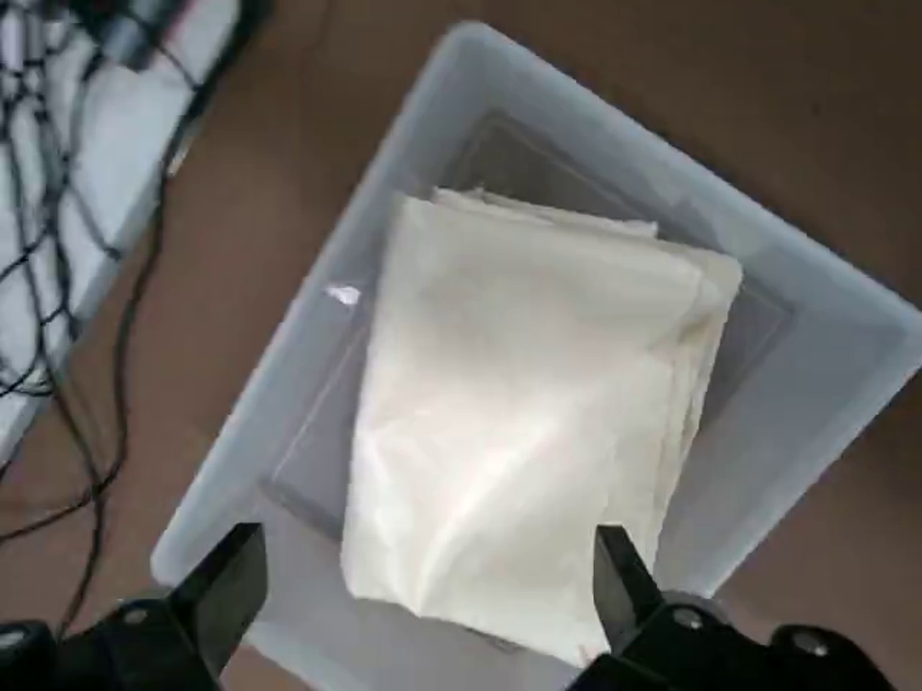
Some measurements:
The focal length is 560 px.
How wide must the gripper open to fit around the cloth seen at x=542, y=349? about 172 millimetres
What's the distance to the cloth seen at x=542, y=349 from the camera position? about 282 millimetres
